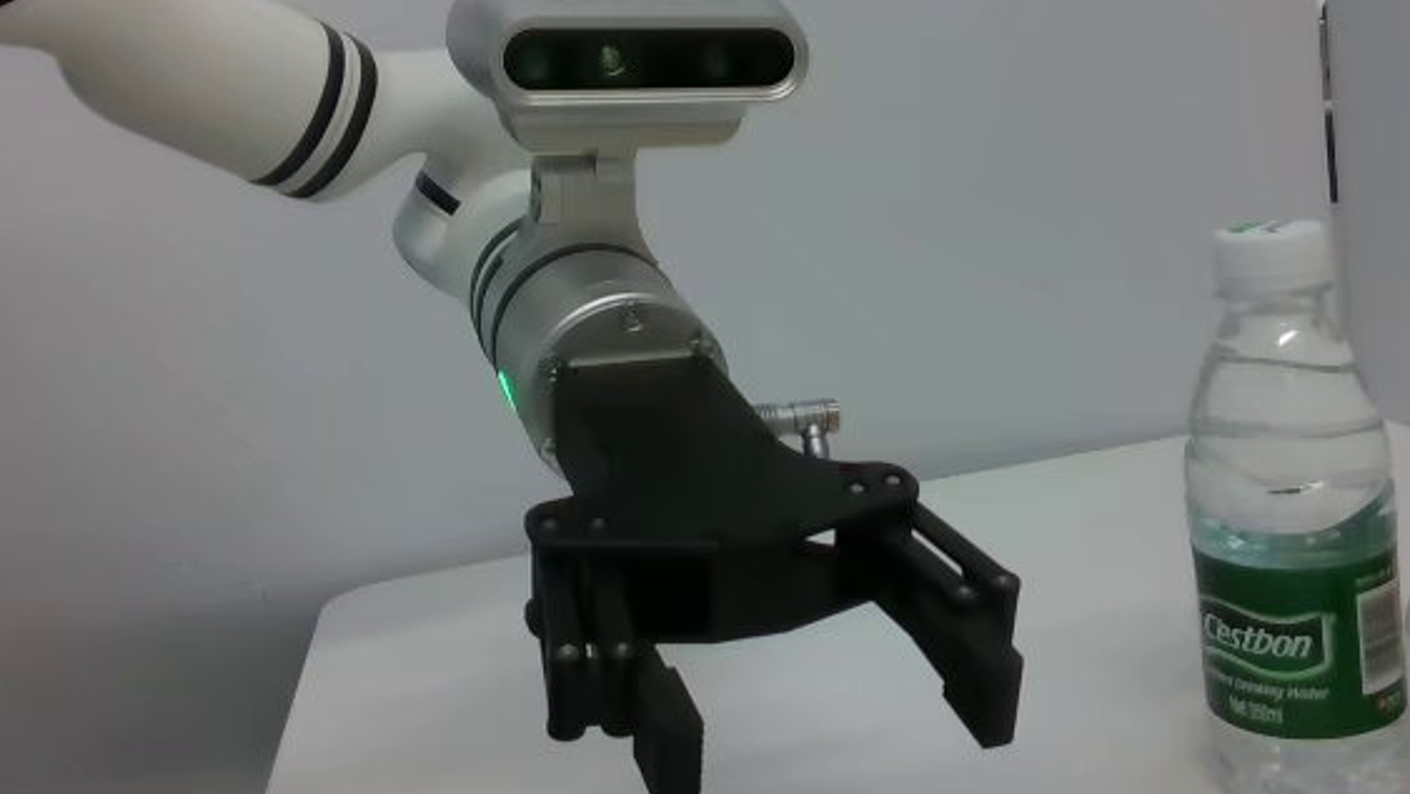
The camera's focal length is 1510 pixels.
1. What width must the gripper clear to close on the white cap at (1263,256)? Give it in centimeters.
2
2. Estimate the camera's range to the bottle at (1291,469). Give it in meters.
0.44
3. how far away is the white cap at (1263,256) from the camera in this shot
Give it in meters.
0.44
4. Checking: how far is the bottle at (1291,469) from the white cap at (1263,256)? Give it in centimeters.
6
